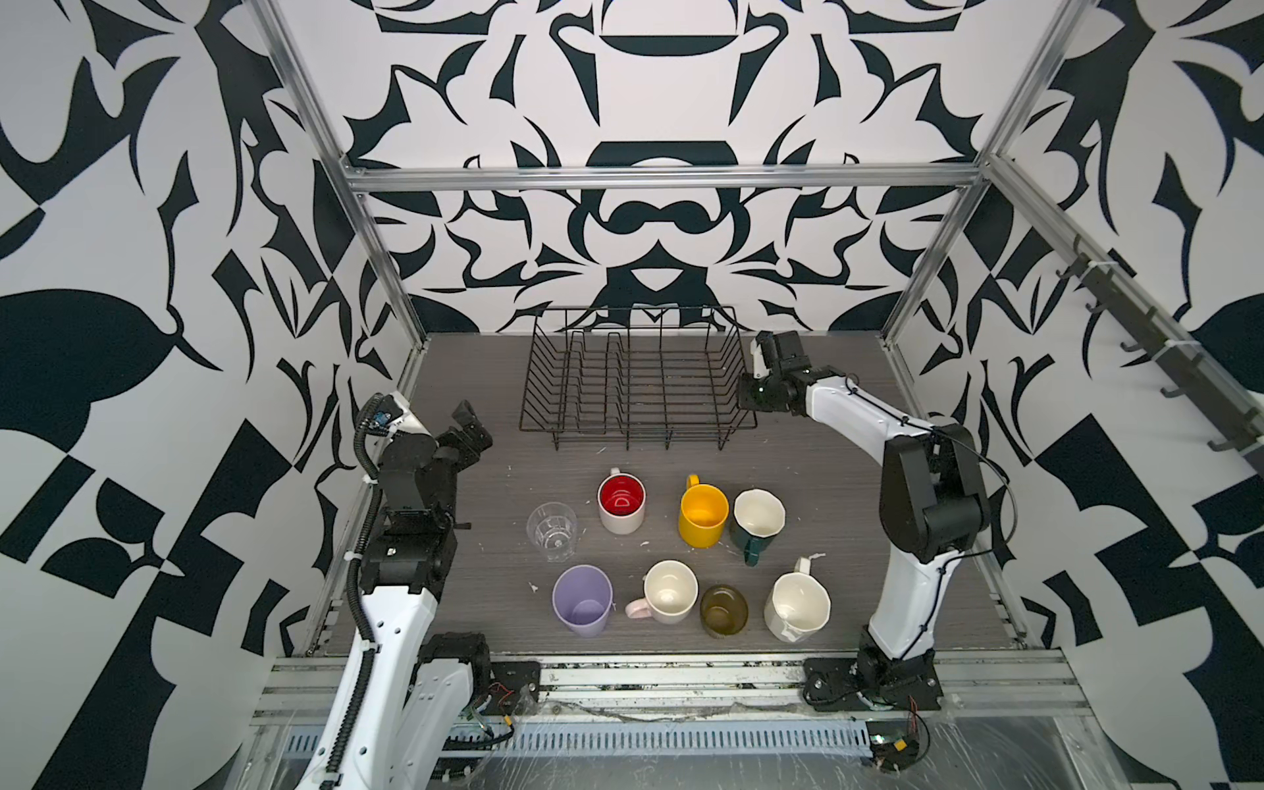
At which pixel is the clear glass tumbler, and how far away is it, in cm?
(552, 529), 91.0 cm
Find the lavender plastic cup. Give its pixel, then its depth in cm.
(582, 598), 83.6 cm
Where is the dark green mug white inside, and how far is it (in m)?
(760, 513), 0.854 m
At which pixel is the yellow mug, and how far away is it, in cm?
(704, 511), 91.4 cm
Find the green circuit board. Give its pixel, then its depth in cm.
(895, 745), 71.1 cm
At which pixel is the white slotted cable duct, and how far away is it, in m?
(713, 738), 0.716 m
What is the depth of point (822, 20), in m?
0.771
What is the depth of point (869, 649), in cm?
68.2
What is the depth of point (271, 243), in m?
0.779
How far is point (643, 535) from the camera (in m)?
0.912
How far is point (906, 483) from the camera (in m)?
0.522
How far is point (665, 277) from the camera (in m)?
1.159
